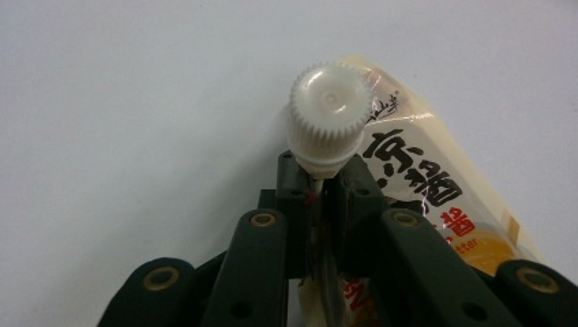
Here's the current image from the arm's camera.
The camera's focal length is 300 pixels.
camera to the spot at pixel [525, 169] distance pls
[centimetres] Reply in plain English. 11.2 cm, roughly.
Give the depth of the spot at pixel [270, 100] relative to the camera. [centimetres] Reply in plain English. About 12.8 cm.
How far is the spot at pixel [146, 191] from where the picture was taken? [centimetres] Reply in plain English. I'd say 11.5 cm.
